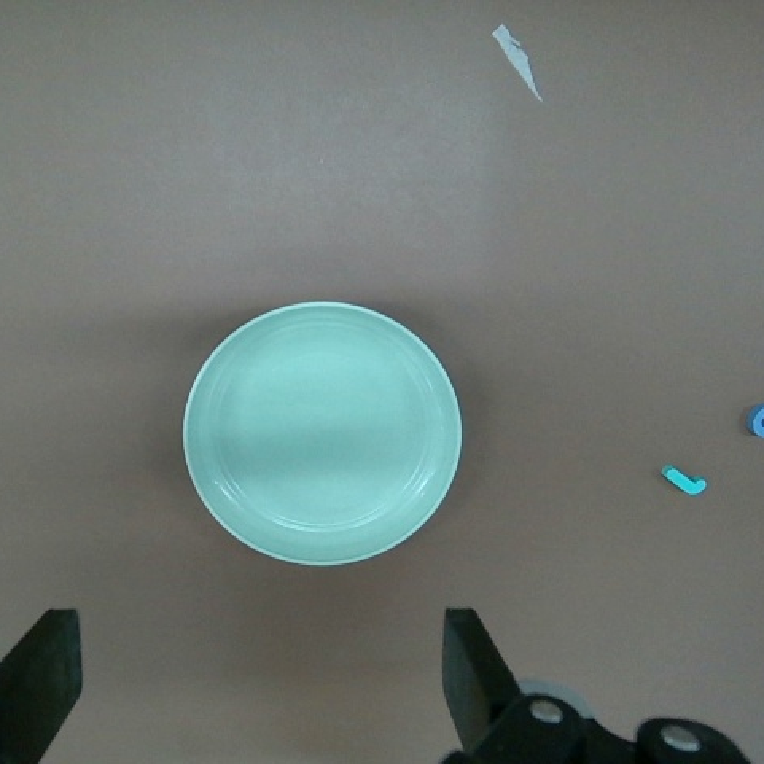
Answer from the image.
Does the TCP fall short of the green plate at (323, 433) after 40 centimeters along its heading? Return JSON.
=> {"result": false}
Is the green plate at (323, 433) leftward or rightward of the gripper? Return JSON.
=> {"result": "right"}
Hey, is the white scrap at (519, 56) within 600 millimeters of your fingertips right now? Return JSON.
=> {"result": true}
